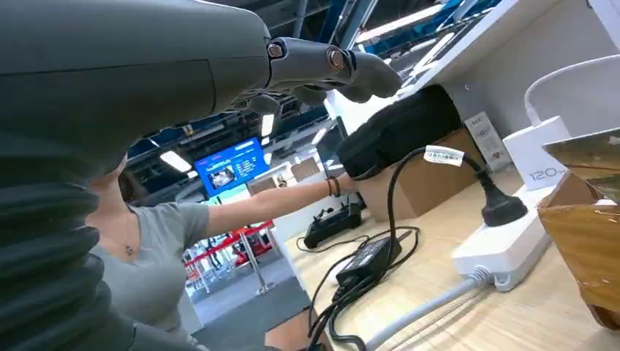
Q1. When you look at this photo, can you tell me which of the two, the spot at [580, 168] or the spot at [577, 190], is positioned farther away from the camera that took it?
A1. spot at [577, 190]

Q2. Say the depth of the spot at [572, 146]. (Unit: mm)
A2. 119

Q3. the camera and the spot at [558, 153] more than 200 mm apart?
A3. No.

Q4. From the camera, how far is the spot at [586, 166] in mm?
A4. 124

